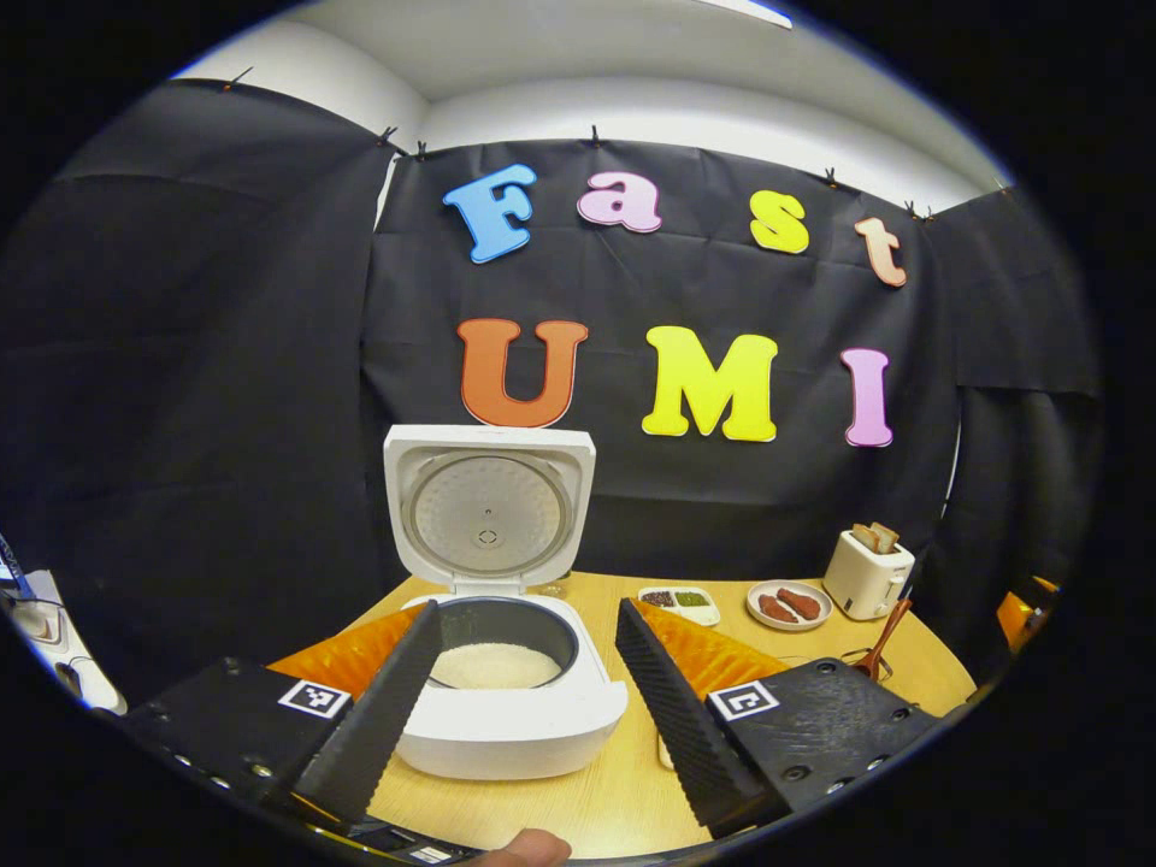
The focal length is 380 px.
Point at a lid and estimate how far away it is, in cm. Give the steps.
Position in the image: (488, 512)
Opposite edges: (389, 507), (587, 511)
Apparent size = √((587 - 389)² + (511 - 507)²) = 198 px
Physical size ≈ 22.1 cm
Distance from the camera = focal length × physical size / apparent size = 380 × 22.1 / 198 = 42.4 cm
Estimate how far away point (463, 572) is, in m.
0.44
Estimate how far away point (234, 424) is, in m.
0.57
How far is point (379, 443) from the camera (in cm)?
89.7
